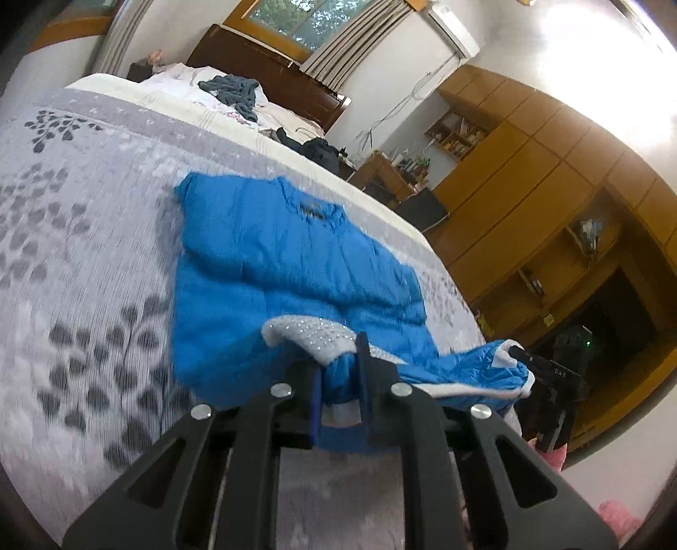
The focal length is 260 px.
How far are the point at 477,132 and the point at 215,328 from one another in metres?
3.274

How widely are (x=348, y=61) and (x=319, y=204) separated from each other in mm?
2506

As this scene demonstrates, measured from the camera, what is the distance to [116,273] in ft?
0.611

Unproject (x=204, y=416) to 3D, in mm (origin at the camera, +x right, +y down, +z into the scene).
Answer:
(-40, 40, 62)

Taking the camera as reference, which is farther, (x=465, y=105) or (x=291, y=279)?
(x=465, y=105)

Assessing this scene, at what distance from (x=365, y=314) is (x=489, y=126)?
284.0 centimetres

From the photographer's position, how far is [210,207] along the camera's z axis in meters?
0.271

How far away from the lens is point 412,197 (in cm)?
221.5

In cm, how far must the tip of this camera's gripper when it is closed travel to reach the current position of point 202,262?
18.6

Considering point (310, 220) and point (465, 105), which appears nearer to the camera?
point (310, 220)

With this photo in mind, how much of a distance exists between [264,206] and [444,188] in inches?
83.57

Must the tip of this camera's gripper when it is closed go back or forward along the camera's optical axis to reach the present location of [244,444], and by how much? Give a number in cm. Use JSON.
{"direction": "back", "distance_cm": 7.7}

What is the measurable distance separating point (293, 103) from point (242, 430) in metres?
2.873

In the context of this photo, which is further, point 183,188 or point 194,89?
point 194,89

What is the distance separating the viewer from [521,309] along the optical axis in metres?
1.601

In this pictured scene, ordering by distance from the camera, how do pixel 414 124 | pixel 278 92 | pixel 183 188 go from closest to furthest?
pixel 183 188 → pixel 278 92 → pixel 414 124

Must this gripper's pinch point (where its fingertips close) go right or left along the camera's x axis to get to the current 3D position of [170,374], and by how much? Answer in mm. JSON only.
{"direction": "left", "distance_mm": 146}

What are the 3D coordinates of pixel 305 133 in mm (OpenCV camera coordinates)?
(-310, -1340, 2100)

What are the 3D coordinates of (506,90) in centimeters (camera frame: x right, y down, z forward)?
(163.5, -185.8, 163.9)

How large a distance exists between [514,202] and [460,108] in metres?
1.716

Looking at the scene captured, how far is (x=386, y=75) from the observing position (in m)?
2.226

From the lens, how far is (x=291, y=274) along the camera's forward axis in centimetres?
31.3

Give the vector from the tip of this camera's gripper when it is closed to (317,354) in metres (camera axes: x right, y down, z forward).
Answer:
(-0.008, -0.007, -0.035)

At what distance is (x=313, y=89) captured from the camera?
7.071 feet

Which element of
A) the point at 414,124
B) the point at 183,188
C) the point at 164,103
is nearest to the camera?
the point at 183,188

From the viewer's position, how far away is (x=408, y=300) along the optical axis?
491 millimetres

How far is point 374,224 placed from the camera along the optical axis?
2.432 feet
